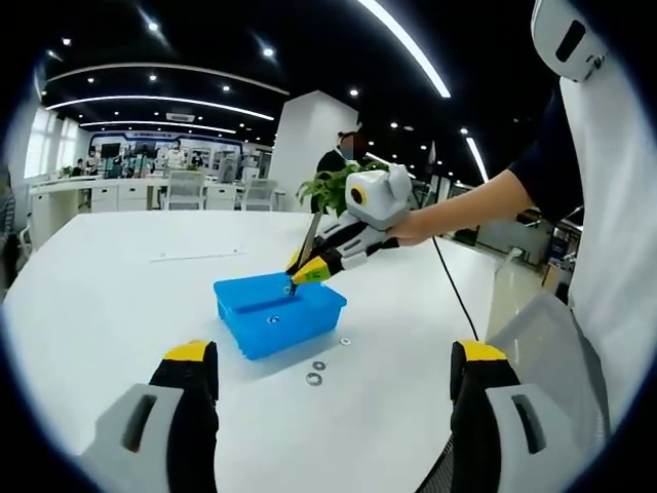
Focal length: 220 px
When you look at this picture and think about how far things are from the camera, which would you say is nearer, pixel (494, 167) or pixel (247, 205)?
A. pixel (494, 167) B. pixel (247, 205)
B.

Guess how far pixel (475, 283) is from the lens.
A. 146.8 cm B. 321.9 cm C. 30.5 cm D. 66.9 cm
D.

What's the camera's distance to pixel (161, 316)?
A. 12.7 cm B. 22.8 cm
B.

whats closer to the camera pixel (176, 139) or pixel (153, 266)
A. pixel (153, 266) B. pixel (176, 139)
A.

